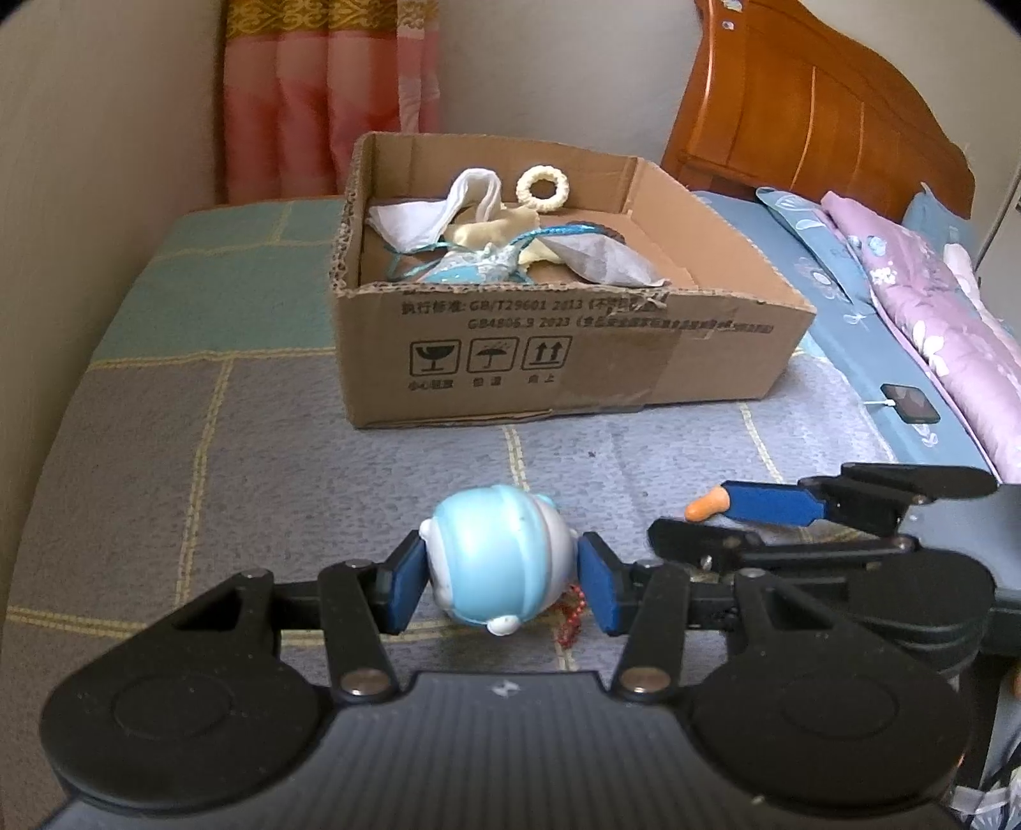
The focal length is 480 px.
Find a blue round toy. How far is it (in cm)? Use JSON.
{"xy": [501, 546], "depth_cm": 12.7}
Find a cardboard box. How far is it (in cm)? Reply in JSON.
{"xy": [561, 344], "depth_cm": 20.3}
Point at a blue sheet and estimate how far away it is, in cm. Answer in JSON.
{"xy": [856, 341], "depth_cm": 65.9}
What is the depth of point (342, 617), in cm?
7.8
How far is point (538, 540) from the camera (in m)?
0.13
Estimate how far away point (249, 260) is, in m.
0.29
